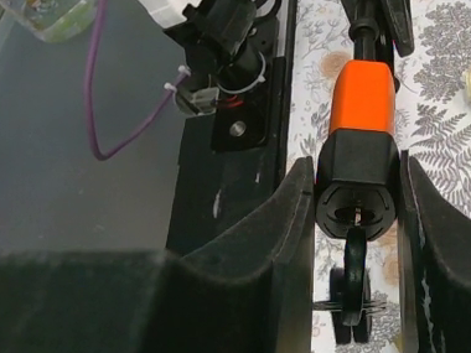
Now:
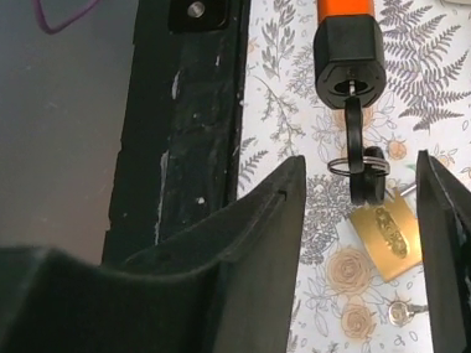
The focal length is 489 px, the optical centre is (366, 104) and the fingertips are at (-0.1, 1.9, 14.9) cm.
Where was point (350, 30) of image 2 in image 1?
[361, 147]
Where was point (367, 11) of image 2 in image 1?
[383, 127]
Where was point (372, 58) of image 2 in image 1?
[382, 184]
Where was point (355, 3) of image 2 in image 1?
[370, 117]
